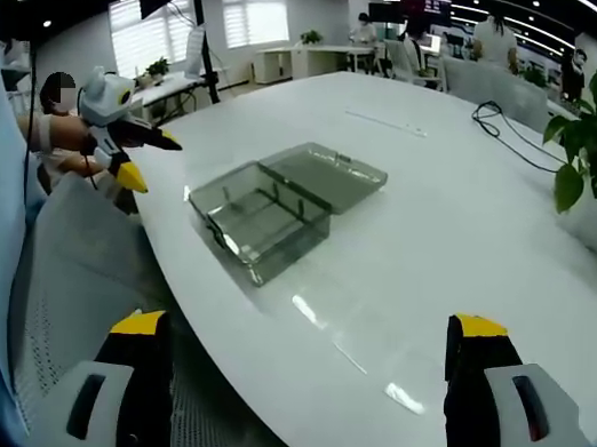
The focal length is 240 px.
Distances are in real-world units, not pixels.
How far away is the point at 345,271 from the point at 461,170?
318 mm

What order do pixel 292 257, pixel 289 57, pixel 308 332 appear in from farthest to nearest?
1. pixel 289 57
2. pixel 292 257
3. pixel 308 332

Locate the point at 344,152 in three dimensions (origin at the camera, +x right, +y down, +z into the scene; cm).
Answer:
(8.8, -13.5, 44.2)

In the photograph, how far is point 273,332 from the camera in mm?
211

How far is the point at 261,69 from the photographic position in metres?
4.026

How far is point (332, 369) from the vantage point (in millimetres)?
180

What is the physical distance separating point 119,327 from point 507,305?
1.082 ft

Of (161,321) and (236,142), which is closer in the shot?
(161,321)

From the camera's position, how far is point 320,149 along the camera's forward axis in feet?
1.295

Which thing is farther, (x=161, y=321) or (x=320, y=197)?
(x=320, y=197)

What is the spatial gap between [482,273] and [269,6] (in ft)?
18.563

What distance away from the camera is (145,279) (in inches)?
10.77

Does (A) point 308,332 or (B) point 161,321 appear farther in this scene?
(A) point 308,332

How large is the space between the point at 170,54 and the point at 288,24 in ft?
8.415

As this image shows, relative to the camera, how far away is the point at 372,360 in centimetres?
18.1

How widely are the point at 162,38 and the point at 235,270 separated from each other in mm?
4851

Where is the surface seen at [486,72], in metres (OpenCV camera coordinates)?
(0.946, -0.751, 0.759)

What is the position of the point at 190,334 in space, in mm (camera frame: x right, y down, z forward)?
(-114, 117, 218)

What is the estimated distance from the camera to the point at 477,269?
0.227 m

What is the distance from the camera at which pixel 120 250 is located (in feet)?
0.884

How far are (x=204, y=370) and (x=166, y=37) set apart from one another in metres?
4.957

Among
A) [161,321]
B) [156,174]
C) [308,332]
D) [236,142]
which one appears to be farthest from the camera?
[236,142]

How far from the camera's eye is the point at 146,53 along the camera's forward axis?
2.860m
